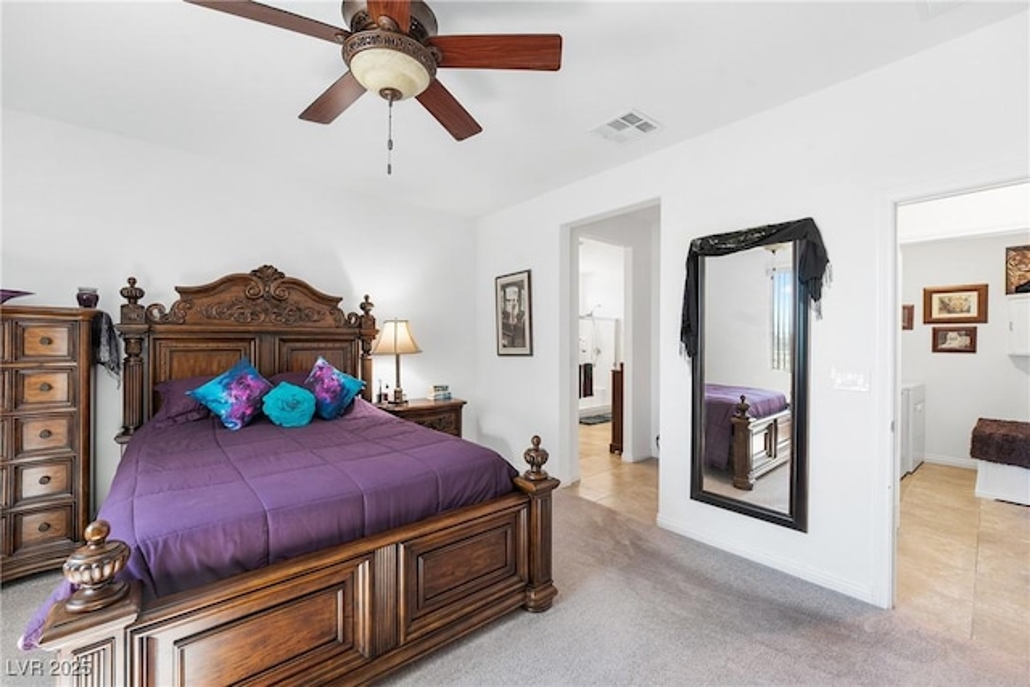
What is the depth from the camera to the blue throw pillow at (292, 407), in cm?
284.2
